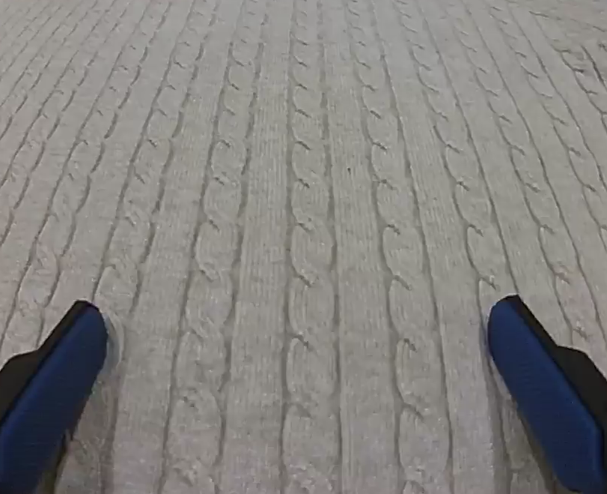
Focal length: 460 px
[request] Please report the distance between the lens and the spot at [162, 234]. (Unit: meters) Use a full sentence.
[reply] The distance between the lens and the spot at [162, 234] is 0.14 meters.
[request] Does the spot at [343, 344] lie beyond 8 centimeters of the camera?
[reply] yes
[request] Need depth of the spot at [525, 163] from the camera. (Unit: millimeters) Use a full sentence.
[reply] From the viewpoint of this photo, the spot at [525, 163] is 157 millimeters away.
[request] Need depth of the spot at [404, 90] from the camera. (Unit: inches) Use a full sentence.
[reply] The spot at [404, 90] sits 7 inches from the camera.
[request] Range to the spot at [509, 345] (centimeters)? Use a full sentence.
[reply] The camera sees the spot at [509, 345] at a depth of 11 centimeters.
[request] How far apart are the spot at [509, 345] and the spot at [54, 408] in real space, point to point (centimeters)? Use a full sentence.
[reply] From the spot at [509, 345] to the spot at [54, 408] it is 11 centimeters.
